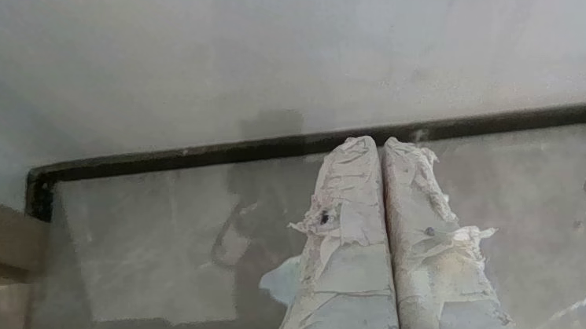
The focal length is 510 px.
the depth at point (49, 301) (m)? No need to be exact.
0.72 m.
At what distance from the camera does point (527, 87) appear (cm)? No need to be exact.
61 cm.
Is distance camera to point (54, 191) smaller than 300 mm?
No.
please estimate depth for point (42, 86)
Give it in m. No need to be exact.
0.57 m.
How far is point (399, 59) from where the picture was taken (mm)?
543 mm.
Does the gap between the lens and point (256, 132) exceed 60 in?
No.
